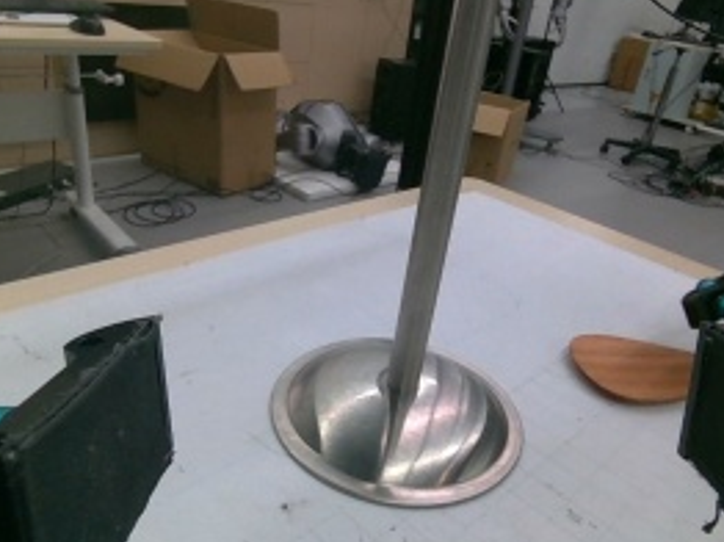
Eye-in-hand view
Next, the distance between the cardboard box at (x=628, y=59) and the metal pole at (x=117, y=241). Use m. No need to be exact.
That's roughly 4.60 metres.
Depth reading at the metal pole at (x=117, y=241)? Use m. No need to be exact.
I'd estimate 1.85 metres.
